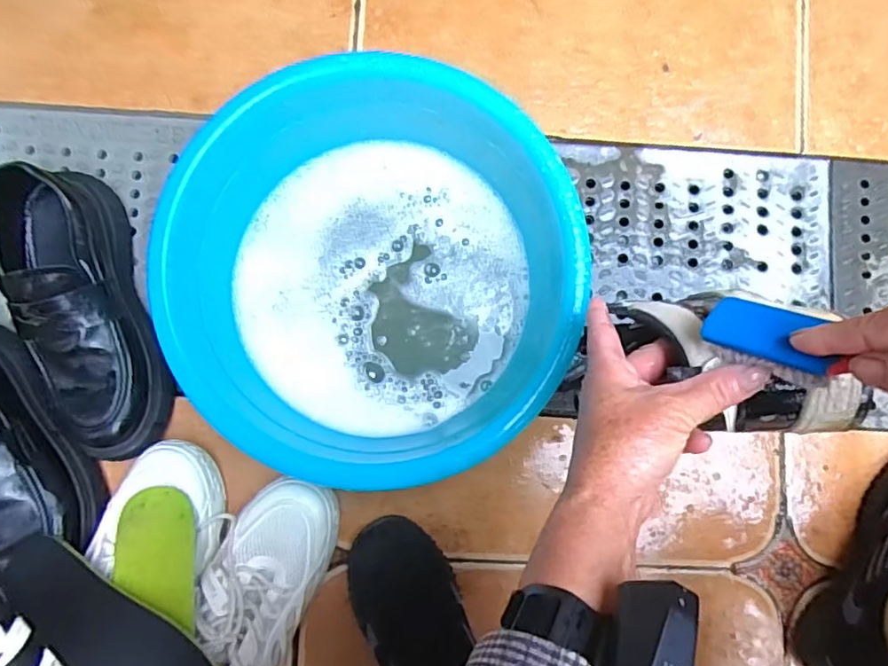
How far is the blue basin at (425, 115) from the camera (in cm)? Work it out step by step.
Opposite edges: (147, 272), (591, 272)
Real size ~ 40.5 cm
Size in the image = 591 - 147 = 444 px
Focal length ~ 570 px
Distance from the camera = focal length * real size / size in the image = 570 * 40.5 / 444 = 52.0 cm
